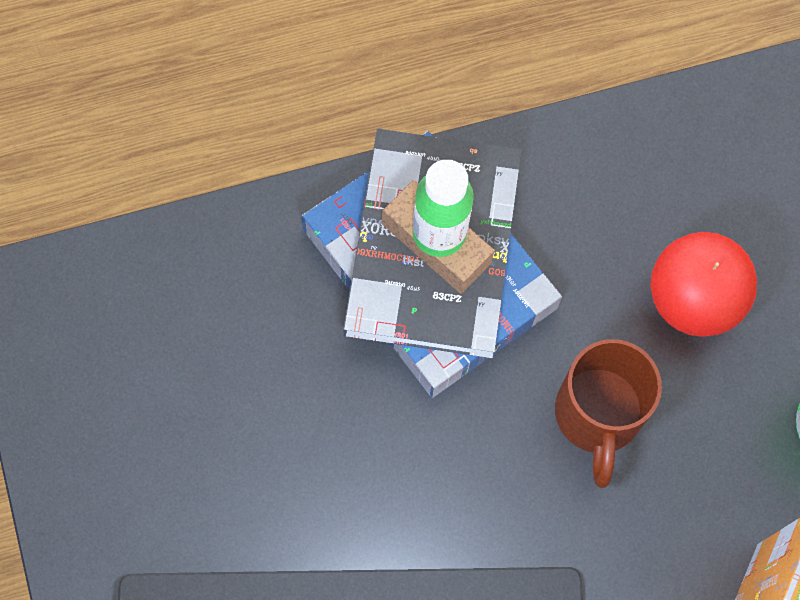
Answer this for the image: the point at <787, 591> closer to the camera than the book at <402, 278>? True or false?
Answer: True
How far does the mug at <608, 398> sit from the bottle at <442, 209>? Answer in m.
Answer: 0.24 meters
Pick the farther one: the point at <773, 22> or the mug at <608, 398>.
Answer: The point at <773, 22>
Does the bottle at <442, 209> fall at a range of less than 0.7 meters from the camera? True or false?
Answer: False
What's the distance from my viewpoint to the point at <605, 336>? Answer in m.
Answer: 1.24 meters
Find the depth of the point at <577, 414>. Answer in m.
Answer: 1.15 meters
